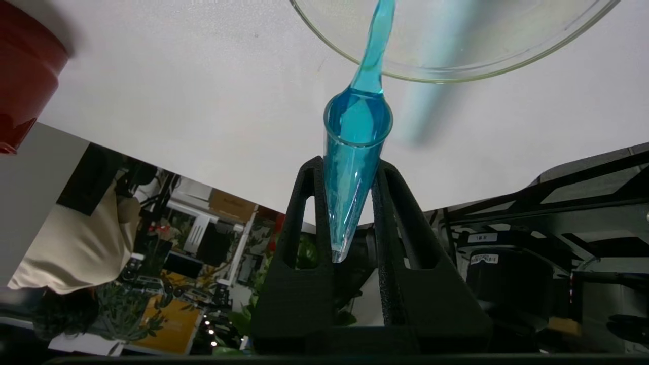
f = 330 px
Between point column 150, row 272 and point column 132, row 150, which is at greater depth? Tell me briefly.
Point column 150, row 272 is further.
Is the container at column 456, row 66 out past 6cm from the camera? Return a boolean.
true
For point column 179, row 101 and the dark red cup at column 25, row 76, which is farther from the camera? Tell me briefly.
Point column 179, row 101 is the farther one.
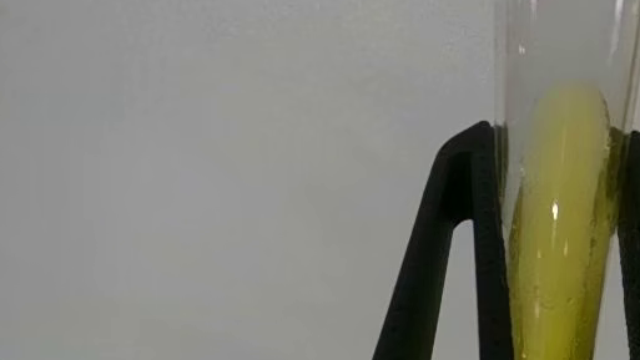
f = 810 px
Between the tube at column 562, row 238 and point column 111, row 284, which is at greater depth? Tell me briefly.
Point column 111, row 284 is further.
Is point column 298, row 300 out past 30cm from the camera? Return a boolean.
true
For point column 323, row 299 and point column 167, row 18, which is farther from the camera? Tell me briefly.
Point column 323, row 299 is the farther one.
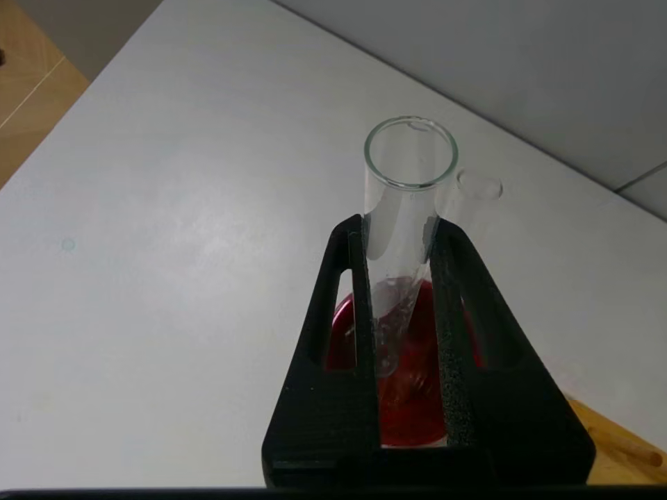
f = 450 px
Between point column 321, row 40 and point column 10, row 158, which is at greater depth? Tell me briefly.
Point column 10, row 158 is further.
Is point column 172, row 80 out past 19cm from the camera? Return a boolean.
true
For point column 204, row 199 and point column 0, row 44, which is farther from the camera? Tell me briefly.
Point column 0, row 44 is the farther one.
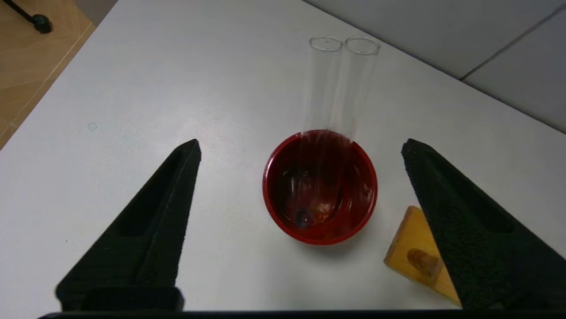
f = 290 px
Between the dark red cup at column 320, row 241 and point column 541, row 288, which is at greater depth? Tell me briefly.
The dark red cup at column 320, row 241 is further.
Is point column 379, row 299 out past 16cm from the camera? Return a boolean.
true
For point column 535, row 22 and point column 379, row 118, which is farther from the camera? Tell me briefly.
Point column 379, row 118 is the farther one.
